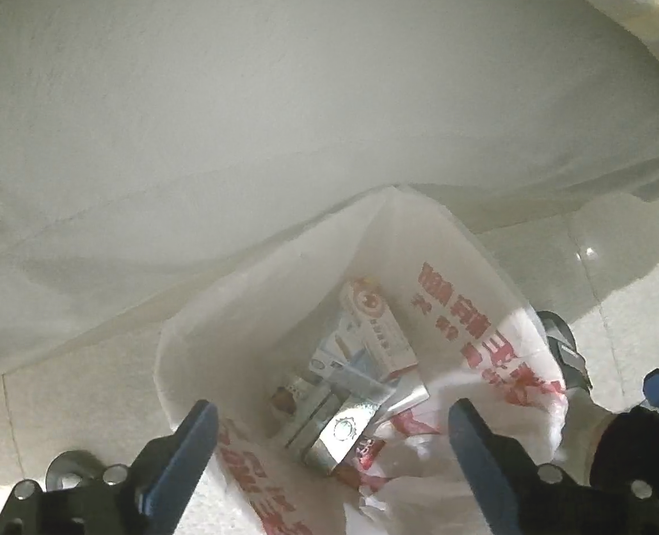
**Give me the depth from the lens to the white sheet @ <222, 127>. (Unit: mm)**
85 mm.

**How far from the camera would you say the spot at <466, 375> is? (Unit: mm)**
It's about 305 mm away.

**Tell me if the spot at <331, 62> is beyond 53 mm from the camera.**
yep

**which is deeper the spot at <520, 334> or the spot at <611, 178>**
Farther: the spot at <611, 178>

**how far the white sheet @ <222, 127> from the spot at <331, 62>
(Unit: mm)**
Around 33 mm, point to point.

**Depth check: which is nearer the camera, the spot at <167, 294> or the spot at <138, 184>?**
The spot at <138, 184>, it seems.

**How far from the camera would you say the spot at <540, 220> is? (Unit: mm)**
That's 521 mm.

